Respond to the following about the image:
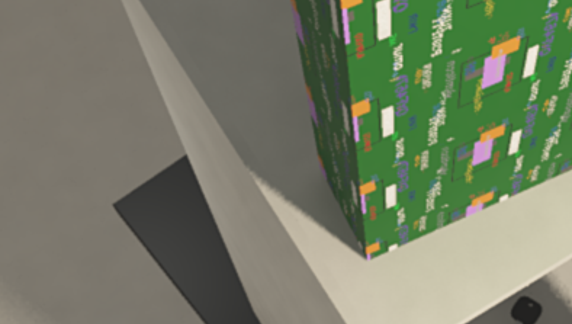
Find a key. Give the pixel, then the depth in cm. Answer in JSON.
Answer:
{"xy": [521, 317], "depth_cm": 74.6}

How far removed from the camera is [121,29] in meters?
2.202

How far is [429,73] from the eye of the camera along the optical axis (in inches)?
13.05

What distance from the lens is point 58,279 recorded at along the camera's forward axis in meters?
1.915

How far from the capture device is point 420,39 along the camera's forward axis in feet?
1.026

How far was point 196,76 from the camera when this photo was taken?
509 mm

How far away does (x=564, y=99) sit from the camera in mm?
390

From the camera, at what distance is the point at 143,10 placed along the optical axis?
547 millimetres
